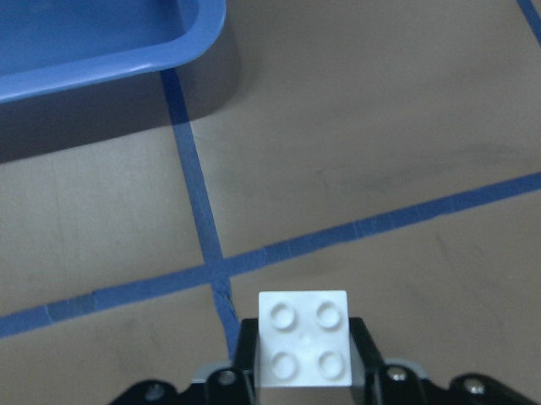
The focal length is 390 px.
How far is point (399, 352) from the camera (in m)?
0.196
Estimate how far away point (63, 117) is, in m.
0.218
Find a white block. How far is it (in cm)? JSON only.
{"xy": [303, 324], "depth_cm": 14.0}
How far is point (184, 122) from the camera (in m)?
0.222
